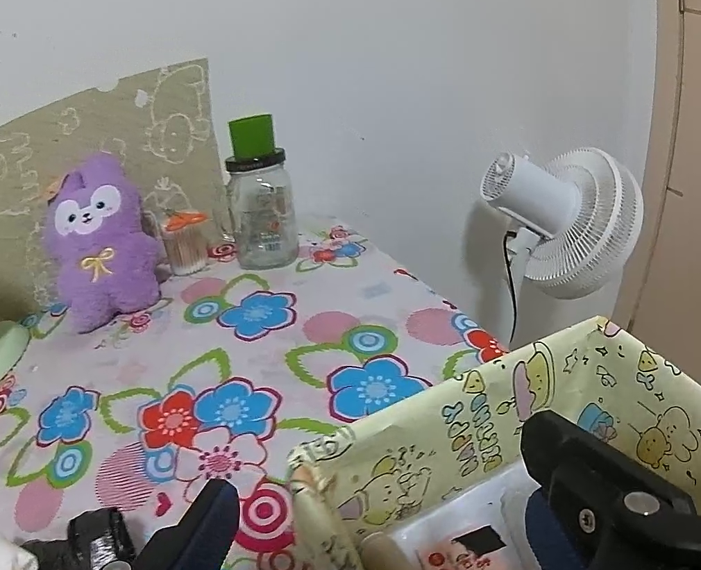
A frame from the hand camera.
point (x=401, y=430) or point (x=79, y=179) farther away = point (x=79, y=179)
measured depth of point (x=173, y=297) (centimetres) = 49.0
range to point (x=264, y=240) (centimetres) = 50.6
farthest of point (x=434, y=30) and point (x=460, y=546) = point (x=434, y=30)
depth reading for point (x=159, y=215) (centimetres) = 57.6
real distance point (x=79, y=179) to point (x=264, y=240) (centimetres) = 27.1
